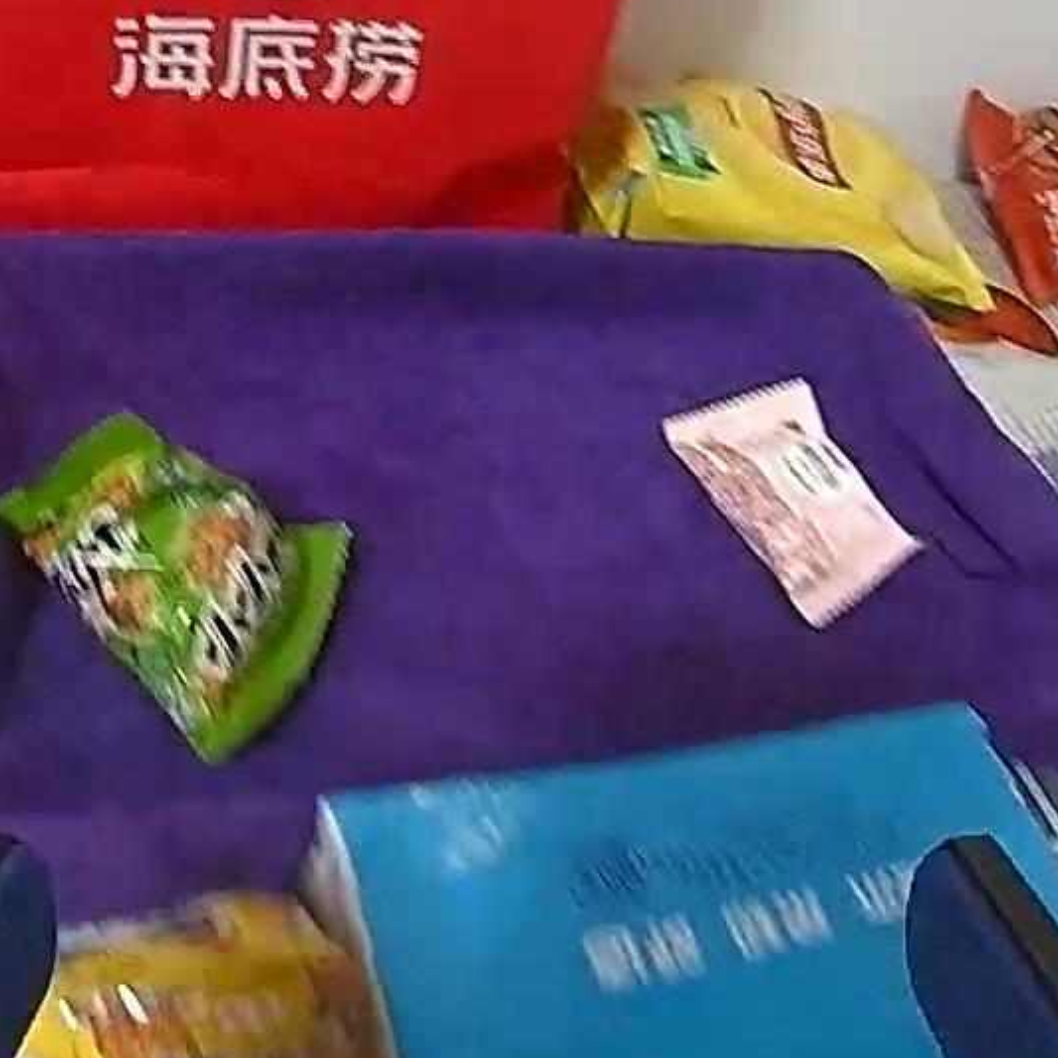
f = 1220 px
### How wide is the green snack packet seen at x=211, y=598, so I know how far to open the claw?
5 cm.

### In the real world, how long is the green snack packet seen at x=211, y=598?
8 cm.

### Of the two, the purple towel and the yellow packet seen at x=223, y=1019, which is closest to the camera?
The yellow packet.

